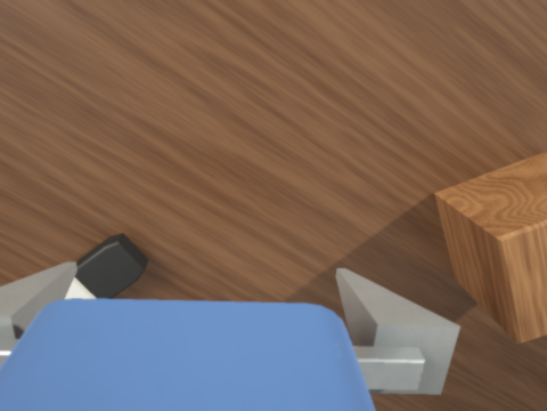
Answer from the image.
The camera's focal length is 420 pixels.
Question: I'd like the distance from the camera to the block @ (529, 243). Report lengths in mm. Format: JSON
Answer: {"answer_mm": 160}

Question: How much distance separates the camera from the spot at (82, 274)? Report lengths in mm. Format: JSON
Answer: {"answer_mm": 189}

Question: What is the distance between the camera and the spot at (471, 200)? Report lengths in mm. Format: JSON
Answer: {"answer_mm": 188}

